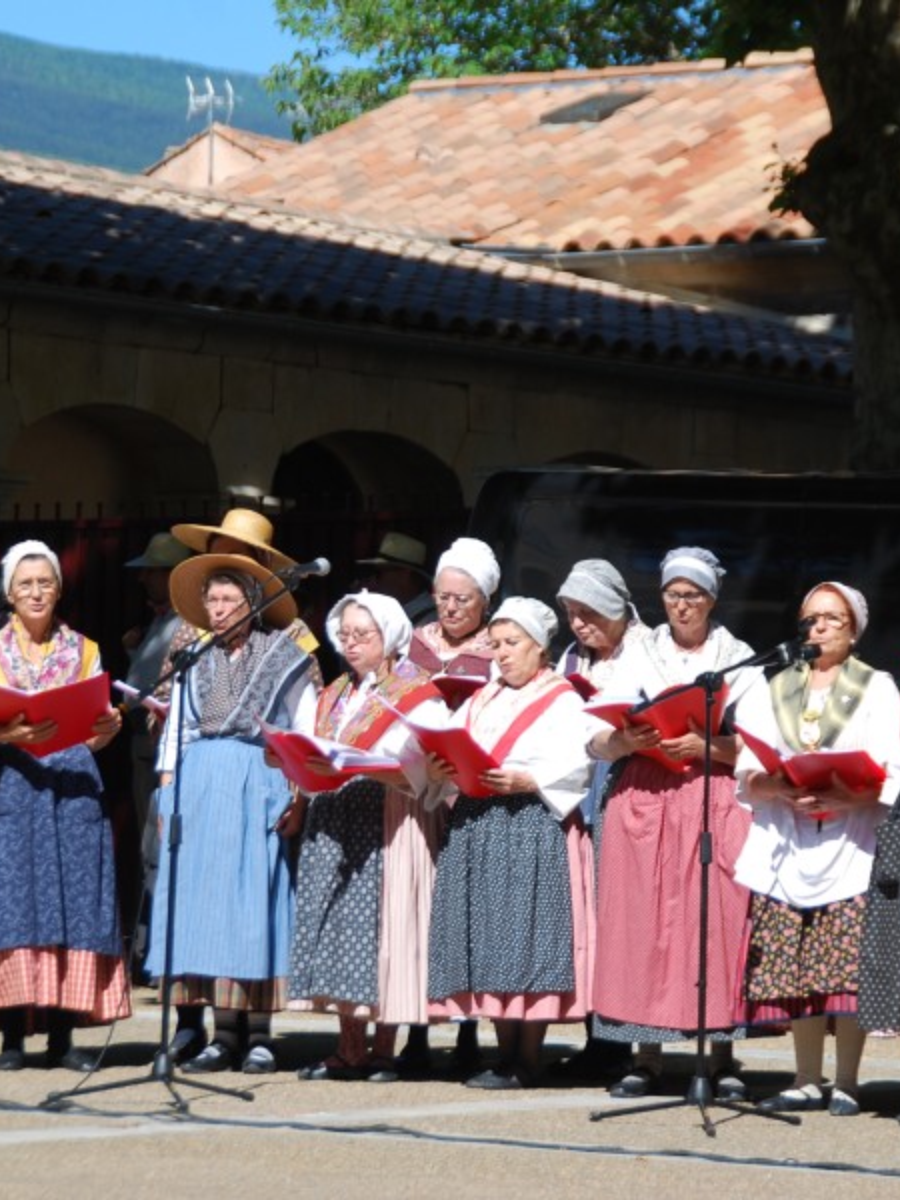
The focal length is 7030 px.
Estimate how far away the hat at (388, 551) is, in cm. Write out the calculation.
Opposite edges: (358, 560), (426, 567)
Real span ≈ 27.1 cm
Span in the image = √((426 - 358)² + (567 - 560)²) = 68 px
Depth = focal length × real span / span in the image = 7030 × 27.1 / 68 = 2801.7 cm
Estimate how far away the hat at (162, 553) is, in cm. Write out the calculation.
Opposite edges: (124, 564), (192, 550)
Real span ≈ 24.9 cm
Span in the image = √((192 - 124)² + (564 - 550)²) = 69 px
Depth = focal length × real span / span in the image = 7030 × 24.9 / 69 = 2536.9 cm
